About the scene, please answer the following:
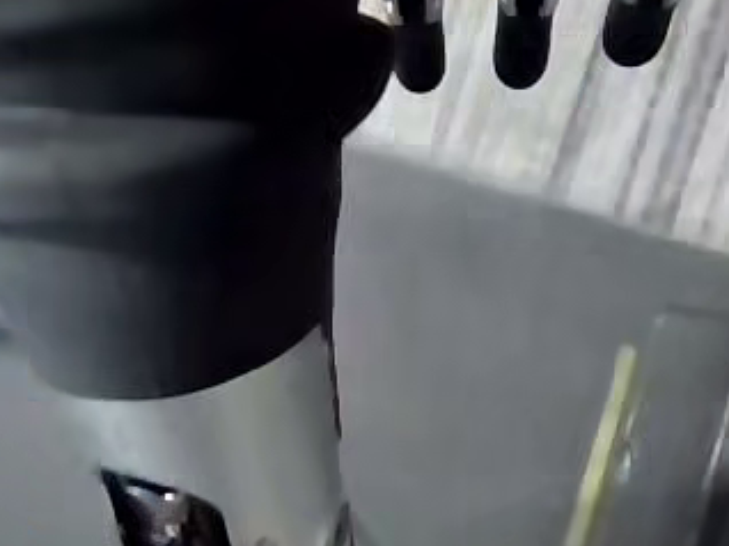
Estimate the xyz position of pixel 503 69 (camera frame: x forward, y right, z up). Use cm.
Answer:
(16.5, 3.4, 5.0)

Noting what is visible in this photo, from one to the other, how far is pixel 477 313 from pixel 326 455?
14.4 cm

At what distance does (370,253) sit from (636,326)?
139 mm

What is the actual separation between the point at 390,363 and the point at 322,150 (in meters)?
0.144

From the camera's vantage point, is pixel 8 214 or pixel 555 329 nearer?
pixel 8 214

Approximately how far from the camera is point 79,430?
2.77 inches

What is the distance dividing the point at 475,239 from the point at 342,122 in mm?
154

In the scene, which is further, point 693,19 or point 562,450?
point 693,19

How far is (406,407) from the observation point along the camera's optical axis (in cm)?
20.7

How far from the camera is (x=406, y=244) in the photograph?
0.195 m

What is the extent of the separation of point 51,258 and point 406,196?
141 mm

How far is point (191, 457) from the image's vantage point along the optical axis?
0.068 meters

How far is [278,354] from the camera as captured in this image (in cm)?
6.8

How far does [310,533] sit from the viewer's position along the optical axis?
76 mm

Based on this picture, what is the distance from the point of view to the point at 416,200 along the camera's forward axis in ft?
0.639

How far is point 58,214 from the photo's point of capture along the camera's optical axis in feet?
0.182

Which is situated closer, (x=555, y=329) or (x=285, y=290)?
(x=285, y=290)

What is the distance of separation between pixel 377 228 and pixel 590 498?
165 mm

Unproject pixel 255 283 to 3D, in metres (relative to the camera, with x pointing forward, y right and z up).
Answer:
(0.062, -0.009, -0.001)

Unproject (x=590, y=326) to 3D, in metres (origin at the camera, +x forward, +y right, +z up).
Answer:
(0.252, 0.084, -0.020)

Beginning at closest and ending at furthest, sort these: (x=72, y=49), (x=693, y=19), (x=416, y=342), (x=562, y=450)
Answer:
(x=72, y=49) < (x=416, y=342) < (x=562, y=450) < (x=693, y=19)

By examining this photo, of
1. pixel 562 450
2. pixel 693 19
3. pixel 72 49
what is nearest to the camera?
pixel 72 49

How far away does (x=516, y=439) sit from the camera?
24.2 cm
